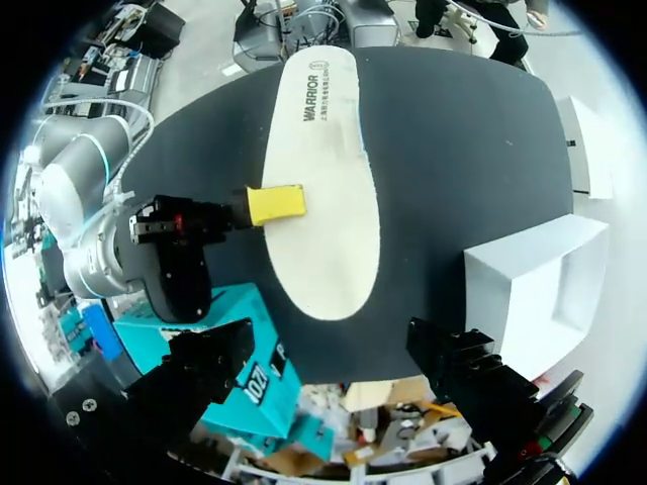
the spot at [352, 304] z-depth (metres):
0.152
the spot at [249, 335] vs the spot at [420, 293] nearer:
spot at [249, 335]
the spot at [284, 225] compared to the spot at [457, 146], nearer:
spot at [284, 225]
